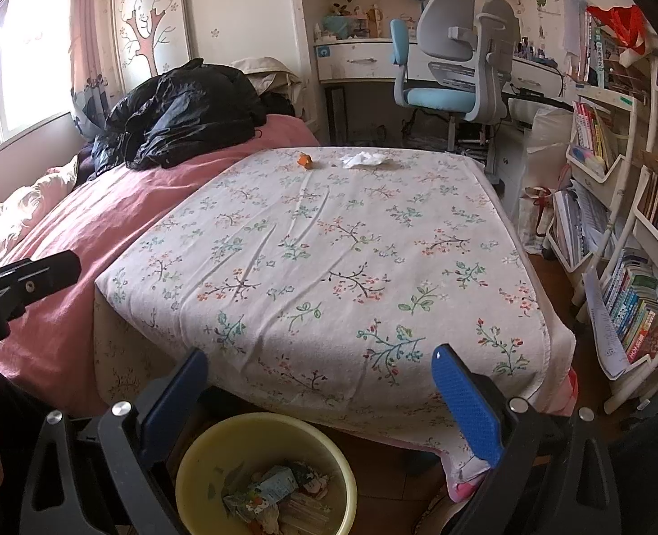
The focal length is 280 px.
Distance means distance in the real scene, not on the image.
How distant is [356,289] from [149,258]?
0.26 metres

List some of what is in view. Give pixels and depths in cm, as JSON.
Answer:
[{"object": "scrap", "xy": [305, 161], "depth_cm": 47.8}]

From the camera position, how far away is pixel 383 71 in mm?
1001

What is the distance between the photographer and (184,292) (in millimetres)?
236

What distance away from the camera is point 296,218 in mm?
336

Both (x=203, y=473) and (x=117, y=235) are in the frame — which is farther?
(x=117, y=235)

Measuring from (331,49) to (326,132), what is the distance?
1.458 ft

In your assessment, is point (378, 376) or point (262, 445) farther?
point (262, 445)

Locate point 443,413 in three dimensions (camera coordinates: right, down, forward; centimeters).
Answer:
(9.7, 12.1, 19.4)

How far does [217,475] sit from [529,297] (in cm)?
45.5

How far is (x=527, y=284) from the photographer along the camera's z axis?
7.83 inches

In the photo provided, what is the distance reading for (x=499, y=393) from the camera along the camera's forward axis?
0.07 m

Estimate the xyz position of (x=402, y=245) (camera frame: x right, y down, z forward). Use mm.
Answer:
(74, -22, 270)

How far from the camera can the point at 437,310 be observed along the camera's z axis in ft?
0.64

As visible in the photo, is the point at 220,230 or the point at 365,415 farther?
the point at 220,230

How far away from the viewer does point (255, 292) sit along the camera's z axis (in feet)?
0.75

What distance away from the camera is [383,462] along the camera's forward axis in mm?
423

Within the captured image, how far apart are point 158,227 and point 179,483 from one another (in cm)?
35.4
